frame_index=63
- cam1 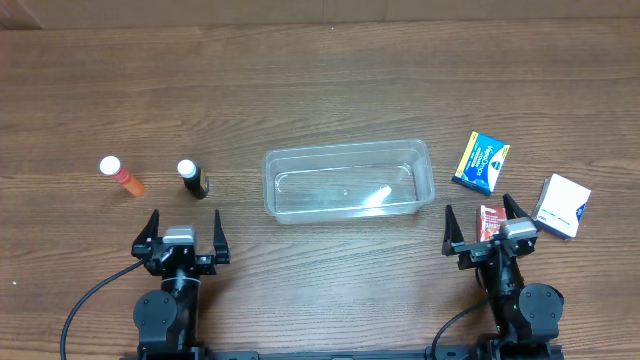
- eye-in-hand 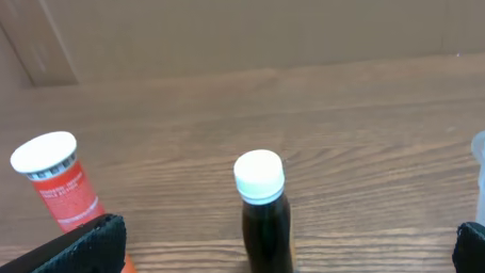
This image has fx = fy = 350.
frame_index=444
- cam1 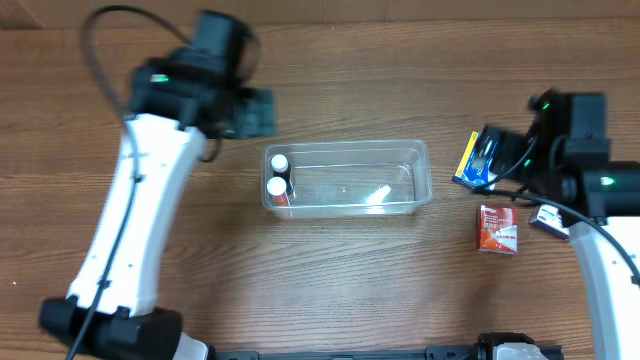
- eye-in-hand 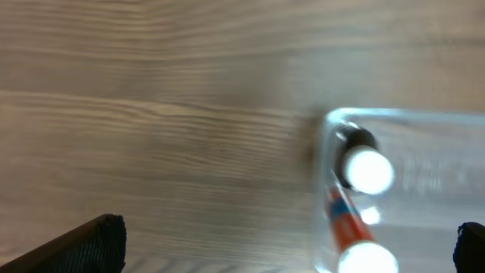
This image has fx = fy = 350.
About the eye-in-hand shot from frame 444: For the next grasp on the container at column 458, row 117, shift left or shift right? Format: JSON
{"value": "right"}
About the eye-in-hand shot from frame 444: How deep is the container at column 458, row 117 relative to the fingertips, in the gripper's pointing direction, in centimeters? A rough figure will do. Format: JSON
{"value_cm": 25}
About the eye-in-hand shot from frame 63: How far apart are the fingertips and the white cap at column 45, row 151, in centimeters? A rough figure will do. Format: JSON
{"value_cm": 18}
